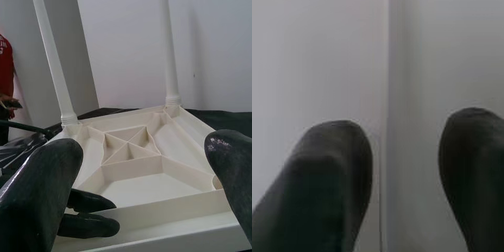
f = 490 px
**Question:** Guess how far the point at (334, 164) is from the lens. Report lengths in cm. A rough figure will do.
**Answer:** The camera sees the point at (334, 164) at a depth of 8 centimetres.

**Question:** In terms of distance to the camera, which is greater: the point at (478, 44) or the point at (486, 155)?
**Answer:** Looking at the point at (478, 44) and the point at (486, 155), the one further back is the point at (478, 44).

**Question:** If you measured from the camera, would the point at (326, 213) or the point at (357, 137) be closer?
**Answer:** Of the point at (326, 213) and the point at (357, 137), the shallower in depth is the point at (326, 213).

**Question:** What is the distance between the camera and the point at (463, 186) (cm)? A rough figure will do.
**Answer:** The point at (463, 186) lies at roughly 8 centimetres from the camera.

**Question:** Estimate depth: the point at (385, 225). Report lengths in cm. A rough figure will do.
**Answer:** Measured from the camera, the point at (385, 225) is 9 centimetres away.

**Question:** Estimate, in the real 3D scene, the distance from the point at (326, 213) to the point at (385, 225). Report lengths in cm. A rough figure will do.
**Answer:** The estimated distance from the point at (385, 225) to the point at (326, 213) is 3 centimetres.

